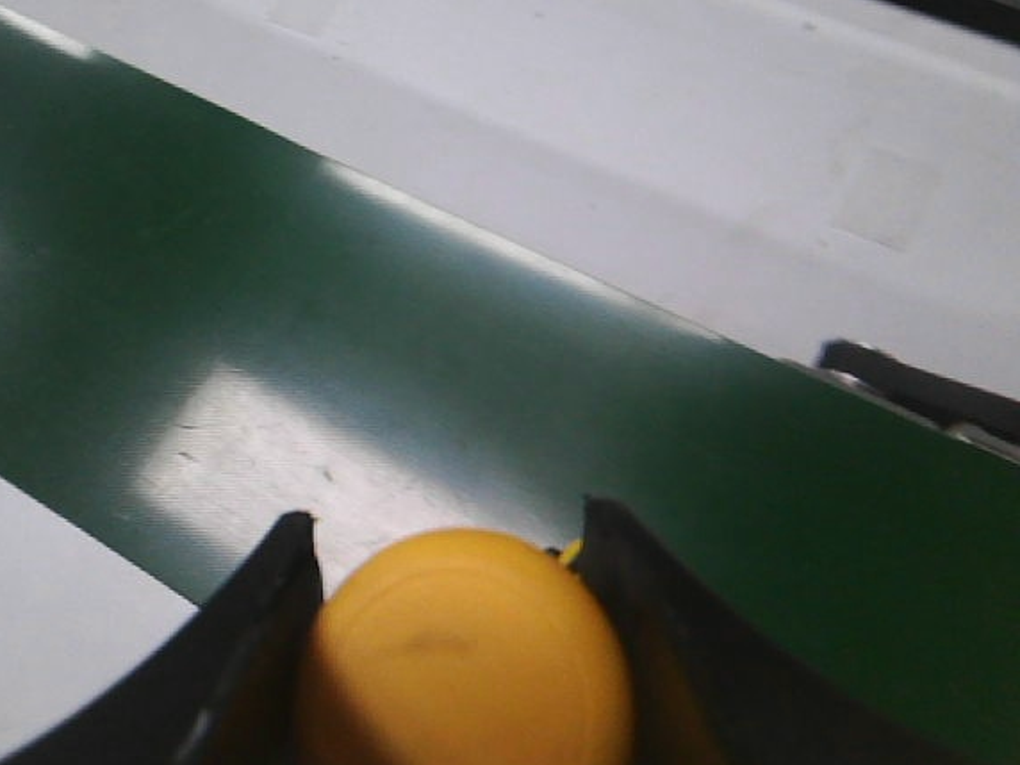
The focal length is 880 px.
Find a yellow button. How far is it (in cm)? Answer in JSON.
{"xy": [462, 664], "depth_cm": 8.8}
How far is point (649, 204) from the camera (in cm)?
36.3
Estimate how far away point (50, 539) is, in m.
0.353
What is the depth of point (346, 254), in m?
0.295
